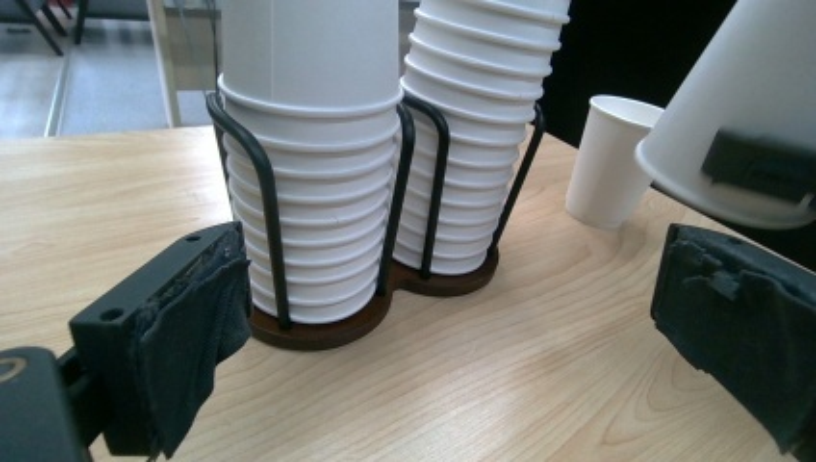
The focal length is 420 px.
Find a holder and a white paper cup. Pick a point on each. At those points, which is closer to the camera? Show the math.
Holder: at (293, 335), depth ≈ 23.4 cm
White paper cup: at (611, 181), depth ≈ 38.3 cm
Compare the depths: 23.4 < 38.3
Closer: holder
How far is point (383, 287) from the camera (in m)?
0.27
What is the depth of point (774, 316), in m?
0.07
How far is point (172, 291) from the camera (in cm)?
7.0
